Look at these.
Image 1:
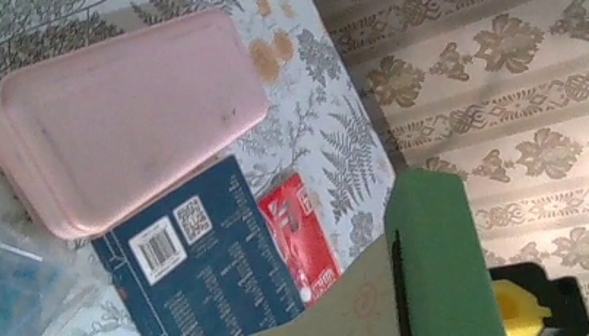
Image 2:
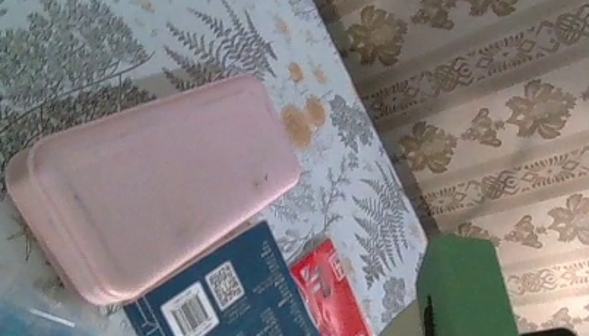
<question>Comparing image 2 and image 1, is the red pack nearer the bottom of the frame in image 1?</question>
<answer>No.</answer>
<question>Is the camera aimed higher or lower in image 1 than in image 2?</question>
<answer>Lower.</answer>
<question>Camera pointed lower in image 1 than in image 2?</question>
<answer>Yes.</answer>
